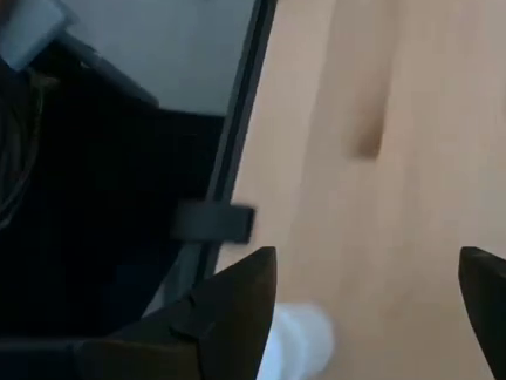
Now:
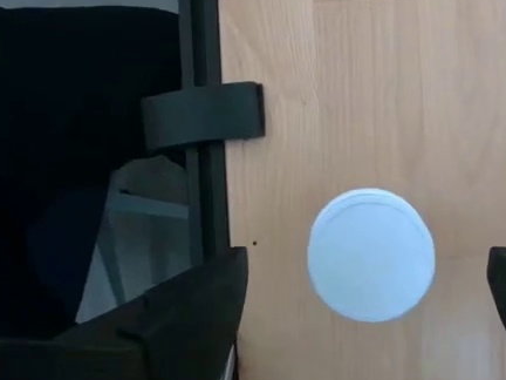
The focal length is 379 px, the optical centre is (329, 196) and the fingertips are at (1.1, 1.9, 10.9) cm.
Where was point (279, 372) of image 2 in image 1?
out of view
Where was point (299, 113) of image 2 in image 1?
[277, 229]
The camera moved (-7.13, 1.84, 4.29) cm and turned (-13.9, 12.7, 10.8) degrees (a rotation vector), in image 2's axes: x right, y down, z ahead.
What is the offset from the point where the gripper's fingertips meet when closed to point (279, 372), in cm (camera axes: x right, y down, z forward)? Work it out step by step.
Match in image 1: out of view, so can't triangulate
Estimated depth ≈ 19.7 cm
Right of the camera = (x - centre x) × depth / focal length = (279 - 329) × 19.7 / 379 = -2.6 cm
Down from the camera = (y - centre y) × depth / focal length = (372 - 196) × 19.7 / 379 = 9.1 cm
From the fingertips = (right, down, depth) - fingertips = (-2.6, 9.1, 19.7) - (1.1, 1.9, 10.9) = (-3.7, 7.2, 8.8) cm
Would the fingertips close on that exact spot? no
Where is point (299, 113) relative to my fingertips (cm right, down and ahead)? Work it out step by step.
Match in image 1: (277, 229)
Lens distortion: small
Without the rotation = (277, 229) rotated by (13.9, -12.7, -10.8) degrees = (186, 154)
Disparity in x = 186 - 299 = -113 px
Pixels from centre = 186 - 329 = -143 px
Depth = (focal length × move right - pixels from centre × move ahead) / disparity = (379 × (-7.13) - (-143) × 4.29) / (-113) = (-2702.27 - (-613.47)) / (-113) = -2088.8 / (-113) = 18.5 cm
Right of the camera = (x - centre x) × depth / focal length = (299 - 329) × 18.5 / 379 = -1.5 cm
Down from the camera = (y - centre y) × depth / focal length = (113 - 196) × 18.5 / 379 = -4.1 cm
From the fingertips = (right, down, depth) - fingertips = (-1.5, -4.1, 18.5) - (1.1, 1.9, 10.9) = (-2.6, -6.0, 7.6) cm
Would the fingertips close on that exact spot? no
